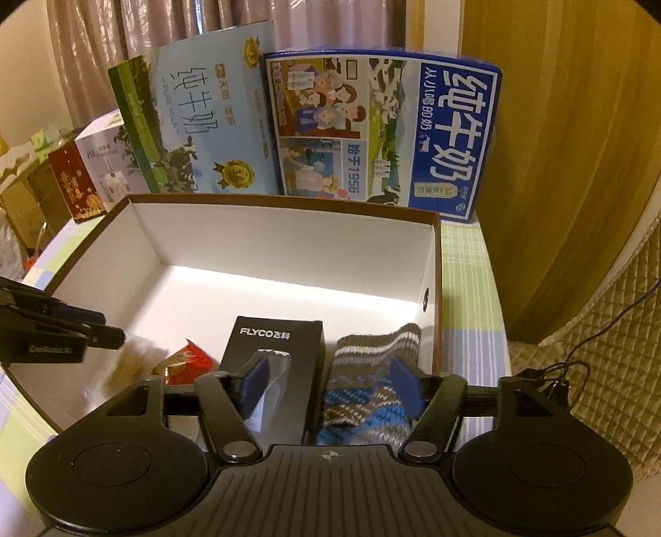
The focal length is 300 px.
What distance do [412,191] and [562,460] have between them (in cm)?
39.4

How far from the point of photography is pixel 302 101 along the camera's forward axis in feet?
1.097

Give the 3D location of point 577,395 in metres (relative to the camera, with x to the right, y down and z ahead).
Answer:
(0.551, 0.244, 0.488)

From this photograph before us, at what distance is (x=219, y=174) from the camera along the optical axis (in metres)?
0.392

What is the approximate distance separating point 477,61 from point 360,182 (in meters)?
0.228

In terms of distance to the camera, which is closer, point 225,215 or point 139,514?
point 139,514

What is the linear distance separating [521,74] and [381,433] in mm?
488

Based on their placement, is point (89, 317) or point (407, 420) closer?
point (407, 420)

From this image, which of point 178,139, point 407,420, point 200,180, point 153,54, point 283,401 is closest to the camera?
point 407,420

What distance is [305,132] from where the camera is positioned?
1.208 feet

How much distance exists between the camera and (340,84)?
12.11 inches

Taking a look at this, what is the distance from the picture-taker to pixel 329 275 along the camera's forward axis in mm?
319

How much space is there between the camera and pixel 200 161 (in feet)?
1.232

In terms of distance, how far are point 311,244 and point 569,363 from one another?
61.6 cm

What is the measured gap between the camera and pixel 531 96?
325 millimetres

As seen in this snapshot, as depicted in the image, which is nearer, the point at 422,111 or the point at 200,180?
the point at 422,111

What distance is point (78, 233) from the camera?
46.1cm

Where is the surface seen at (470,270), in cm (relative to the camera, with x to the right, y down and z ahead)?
(17.4, -1.9, 35.1)

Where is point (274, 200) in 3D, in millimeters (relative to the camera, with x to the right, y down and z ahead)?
(-48, -76, 264)

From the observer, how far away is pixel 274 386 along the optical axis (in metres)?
0.223

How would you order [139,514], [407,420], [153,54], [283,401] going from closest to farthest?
1. [139,514]
2. [407,420]
3. [283,401]
4. [153,54]

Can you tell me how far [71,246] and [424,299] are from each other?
609mm

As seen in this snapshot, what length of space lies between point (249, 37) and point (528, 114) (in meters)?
0.409
